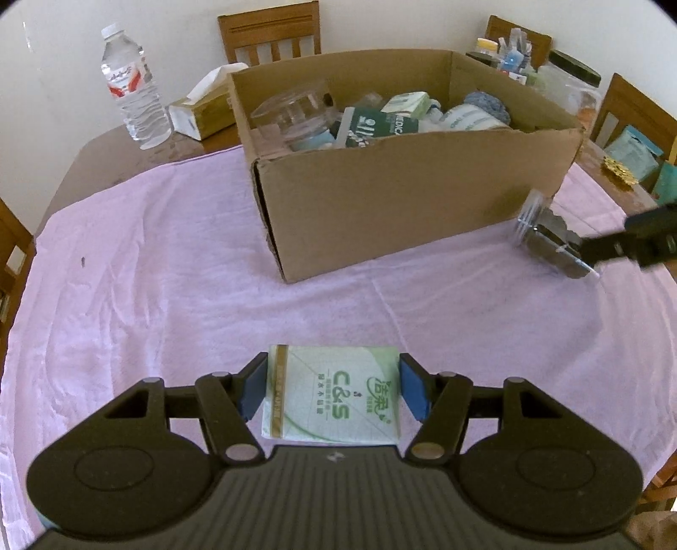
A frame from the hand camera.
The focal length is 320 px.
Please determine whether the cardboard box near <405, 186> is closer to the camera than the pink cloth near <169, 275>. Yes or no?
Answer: Yes
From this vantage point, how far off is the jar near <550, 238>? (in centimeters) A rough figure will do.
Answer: 20 centimeters.
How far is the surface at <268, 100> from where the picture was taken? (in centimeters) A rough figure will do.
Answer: That's 28 centimeters.
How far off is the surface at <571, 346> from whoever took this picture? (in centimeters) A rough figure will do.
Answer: The depth is 19 centimeters.
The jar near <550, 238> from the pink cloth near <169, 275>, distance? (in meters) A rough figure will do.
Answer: Looks like 0.31 meters.
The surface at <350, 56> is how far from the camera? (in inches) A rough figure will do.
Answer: The surface at <350, 56> sits about 11 inches away.
